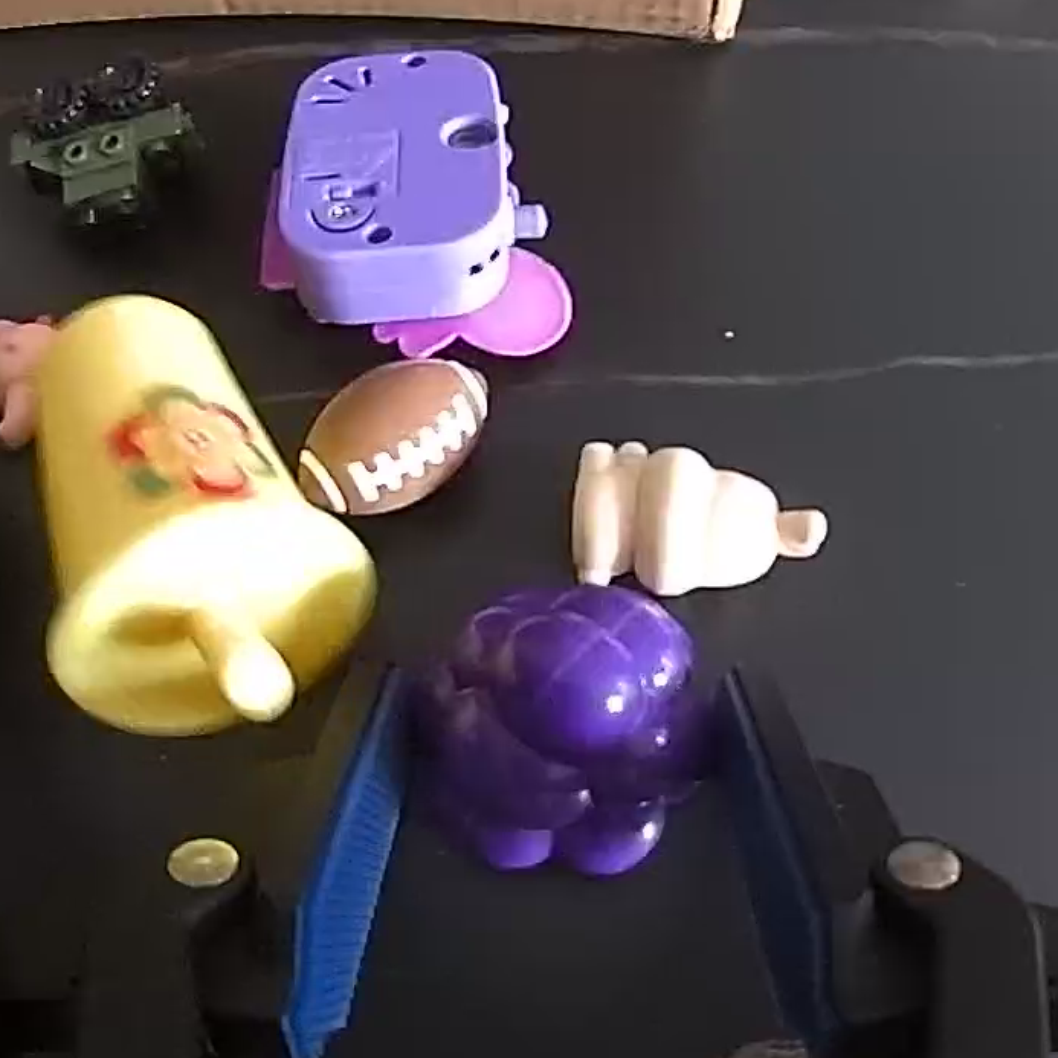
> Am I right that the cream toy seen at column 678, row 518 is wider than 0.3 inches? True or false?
true
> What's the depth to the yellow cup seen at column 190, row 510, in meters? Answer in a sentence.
The estimated depth of the yellow cup seen at column 190, row 510 from the camera is 0.10 meters.
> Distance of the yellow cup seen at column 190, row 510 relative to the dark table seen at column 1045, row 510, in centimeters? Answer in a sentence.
The straight-line distance between the dark table seen at column 1045, row 510 and the yellow cup seen at column 190, row 510 is 14 centimeters.
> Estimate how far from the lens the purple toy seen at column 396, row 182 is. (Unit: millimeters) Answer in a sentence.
The estimated depth of the purple toy seen at column 396, row 182 from the camera is 150 millimeters.
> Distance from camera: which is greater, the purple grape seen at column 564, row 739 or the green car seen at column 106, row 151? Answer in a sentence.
From the camera's viewpoint, the farther of the purple grape seen at column 564, row 739 and the green car seen at column 106, row 151 is the green car.
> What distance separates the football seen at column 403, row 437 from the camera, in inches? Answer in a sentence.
Relative to the camera, the football seen at column 403, row 437 sits at a depth of 5 inches.
